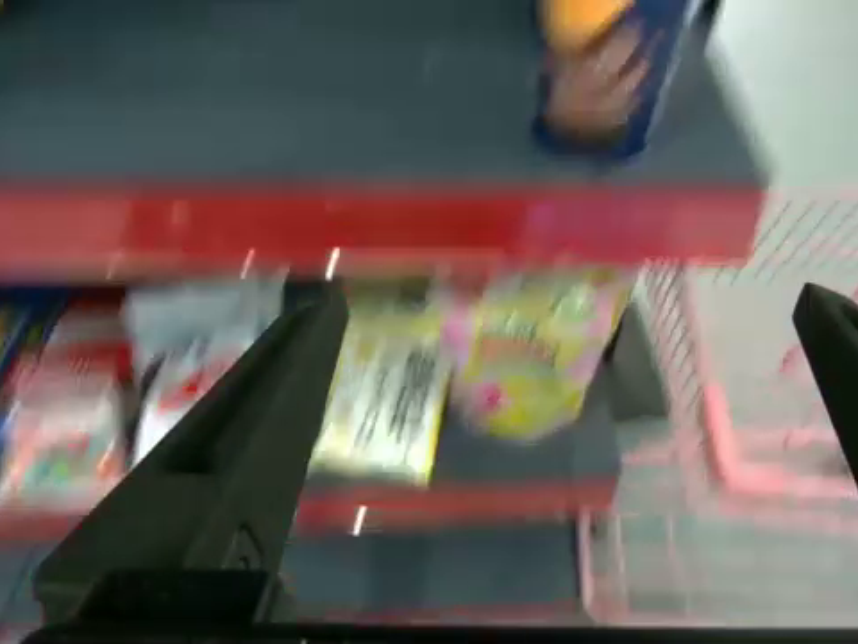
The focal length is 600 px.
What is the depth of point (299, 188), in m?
0.29
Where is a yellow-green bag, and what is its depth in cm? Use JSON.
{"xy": [526, 349], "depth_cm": 57.9}
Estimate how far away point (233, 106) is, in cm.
32.5
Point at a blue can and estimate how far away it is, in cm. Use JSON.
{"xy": [615, 72], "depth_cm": 25.7}
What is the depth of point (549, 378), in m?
0.60
